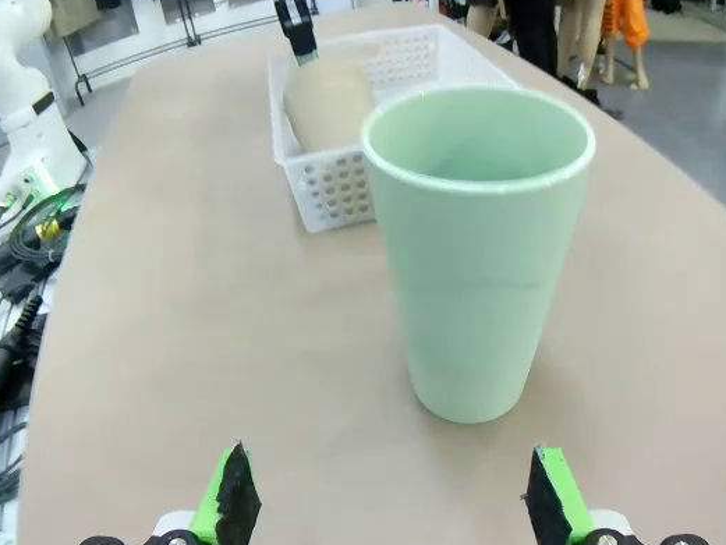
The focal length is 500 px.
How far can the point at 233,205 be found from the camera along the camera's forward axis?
1.480ft

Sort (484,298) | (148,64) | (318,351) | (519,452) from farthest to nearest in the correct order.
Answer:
(148,64) → (318,351) → (519,452) → (484,298)

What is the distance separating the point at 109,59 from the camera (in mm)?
3545

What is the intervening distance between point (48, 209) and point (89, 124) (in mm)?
2854

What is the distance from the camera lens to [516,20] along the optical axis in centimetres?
179.1

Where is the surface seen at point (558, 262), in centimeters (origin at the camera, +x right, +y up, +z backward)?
(7.7, 0.5, -19.0)

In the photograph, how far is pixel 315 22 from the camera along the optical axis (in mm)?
912

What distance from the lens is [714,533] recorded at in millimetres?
189

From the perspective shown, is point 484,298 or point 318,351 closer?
point 484,298

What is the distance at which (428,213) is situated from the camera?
0.166 meters

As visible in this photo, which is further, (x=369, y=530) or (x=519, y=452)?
(x=519, y=452)

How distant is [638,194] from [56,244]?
0.781 m

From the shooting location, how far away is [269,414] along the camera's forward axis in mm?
284

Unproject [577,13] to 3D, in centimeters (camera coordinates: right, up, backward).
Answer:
(94.3, 118.8, -193.8)

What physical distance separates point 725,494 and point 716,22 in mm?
5421

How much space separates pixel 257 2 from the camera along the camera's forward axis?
3612mm

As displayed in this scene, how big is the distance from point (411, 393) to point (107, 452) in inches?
7.59

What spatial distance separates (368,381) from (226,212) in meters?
0.230

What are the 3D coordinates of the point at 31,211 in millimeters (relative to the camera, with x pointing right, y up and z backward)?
(-573, 115, -743)

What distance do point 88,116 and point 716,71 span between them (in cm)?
447.5

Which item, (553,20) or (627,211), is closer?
(627,211)

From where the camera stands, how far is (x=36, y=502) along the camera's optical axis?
9.82 inches

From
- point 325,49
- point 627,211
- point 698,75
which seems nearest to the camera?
point 627,211
